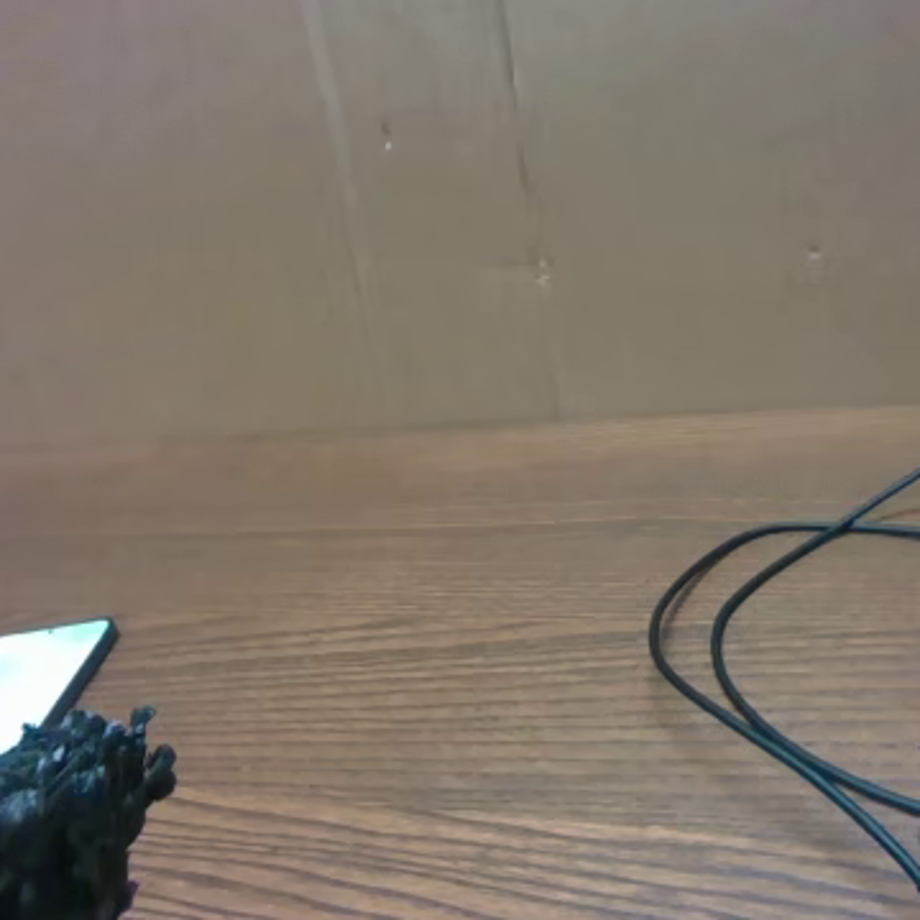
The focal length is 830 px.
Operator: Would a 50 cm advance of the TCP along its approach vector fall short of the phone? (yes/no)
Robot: no
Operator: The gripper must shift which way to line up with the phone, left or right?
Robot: left
